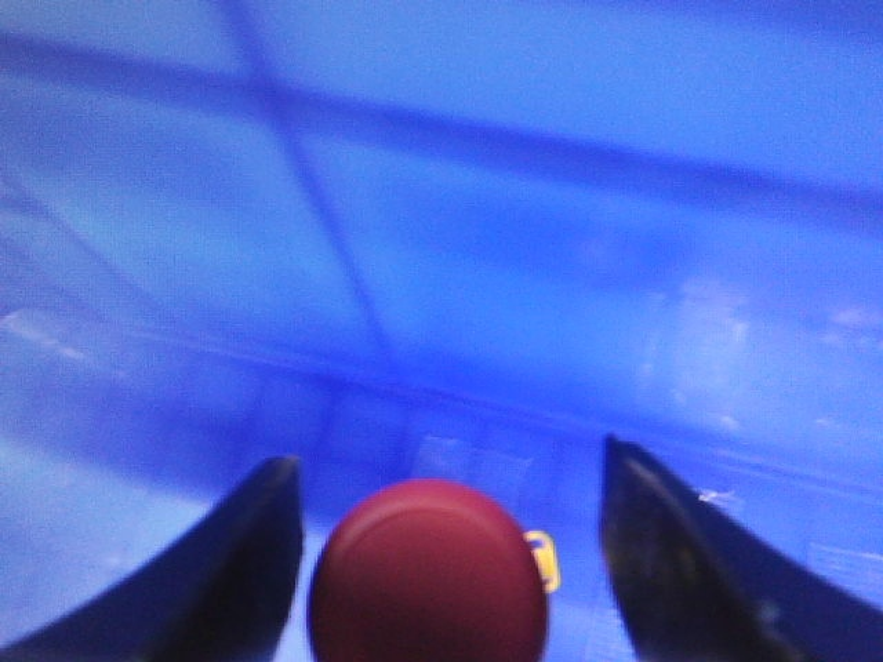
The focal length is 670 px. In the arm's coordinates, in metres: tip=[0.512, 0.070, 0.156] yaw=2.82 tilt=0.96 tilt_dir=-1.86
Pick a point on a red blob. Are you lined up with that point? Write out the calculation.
Red blob: at (428, 578)
Where the gripper would land if lowered vertically: (450, 500)
Offset right in the image: about -0.003 m
Offset up in the image: about -0.015 m
Image right, in the arm's axes = (cos(yaw), sin(yaw)) = (cos(2.82), sin(2.82)) = (-0.949, 0.316)
Image up, in the arm's axes = (-sin(yaw), cos(yaw)) = (-0.316, -0.949)
Move = offset right * image right + offset up * image up = -0.003 * (-0.949, 0.316) + (-0.015) * (-0.316, -0.949) = (0.008, 0.013) m
Goal = tip + move = (0.512, 0.070) + (0.008, 0.013) = (0.520, 0.083) m
Length of the move = sqrt(0.008^2 + 0.013^2) = 0.015 m
Lined up (within 0.02 m)? 0.015 < 0.02, so yes
